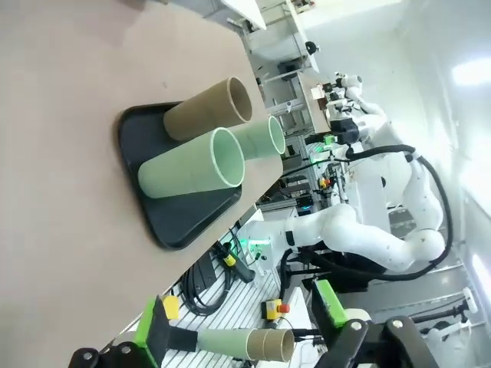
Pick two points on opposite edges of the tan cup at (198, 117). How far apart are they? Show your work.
Physical size ≈ 16.8 cm
Endpoints: (167, 131), (248, 95)
Size in pixels = √((248 − 167)² + (131 − 95)²) = 89 px
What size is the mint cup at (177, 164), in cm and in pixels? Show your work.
Physical size ≈ 16.9 cm
Endpoints: (139, 170), (242, 155)
Size in pixels = √((242 − 139)² + (170 − 155)²) = 104 px
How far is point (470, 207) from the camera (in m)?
2.862
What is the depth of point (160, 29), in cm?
55.8
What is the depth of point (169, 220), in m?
0.481
